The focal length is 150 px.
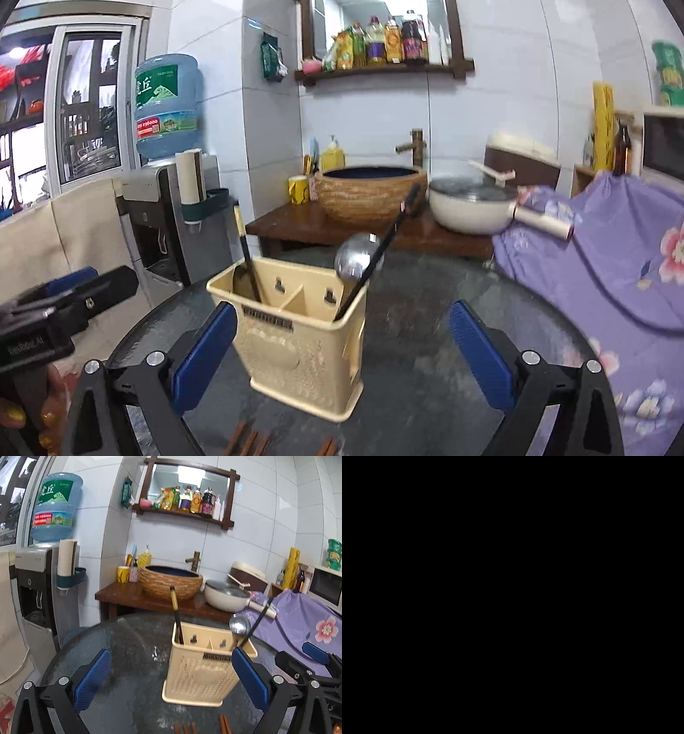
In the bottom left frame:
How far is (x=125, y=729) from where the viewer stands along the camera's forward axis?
0.173 m

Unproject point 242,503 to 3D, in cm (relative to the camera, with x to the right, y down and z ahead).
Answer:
(58.0, -77.0, 97.4)

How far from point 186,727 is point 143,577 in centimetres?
73.2

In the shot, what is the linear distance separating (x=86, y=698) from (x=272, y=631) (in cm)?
86.4

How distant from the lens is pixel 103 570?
821 mm

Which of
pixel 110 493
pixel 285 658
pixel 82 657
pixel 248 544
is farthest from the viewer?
pixel 248 544

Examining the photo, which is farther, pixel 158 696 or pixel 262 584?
pixel 262 584

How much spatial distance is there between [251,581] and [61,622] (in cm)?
120.5

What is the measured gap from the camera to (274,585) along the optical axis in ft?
3.640

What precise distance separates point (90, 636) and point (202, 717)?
15.02 inches

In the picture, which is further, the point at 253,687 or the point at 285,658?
the point at 285,658

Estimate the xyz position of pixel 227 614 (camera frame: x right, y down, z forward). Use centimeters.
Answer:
(30.5, 10.5, 77.6)

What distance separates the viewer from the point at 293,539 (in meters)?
1.011

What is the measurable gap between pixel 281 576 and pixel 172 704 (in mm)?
1334

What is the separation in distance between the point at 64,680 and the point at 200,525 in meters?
1.194

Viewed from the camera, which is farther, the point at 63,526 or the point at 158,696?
the point at 63,526

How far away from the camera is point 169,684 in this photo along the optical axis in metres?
0.236

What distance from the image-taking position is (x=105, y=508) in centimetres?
67.3

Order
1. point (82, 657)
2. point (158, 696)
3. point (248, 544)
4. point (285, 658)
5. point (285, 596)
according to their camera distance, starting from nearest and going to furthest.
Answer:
point (285, 658) → point (158, 696) → point (82, 657) → point (285, 596) → point (248, 544)

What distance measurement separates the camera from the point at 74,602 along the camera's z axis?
0.799 meters

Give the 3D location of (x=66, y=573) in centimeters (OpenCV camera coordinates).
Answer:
(-48.3, -10.7, 57.4)

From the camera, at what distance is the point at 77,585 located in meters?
0.802

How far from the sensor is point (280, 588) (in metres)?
1.009
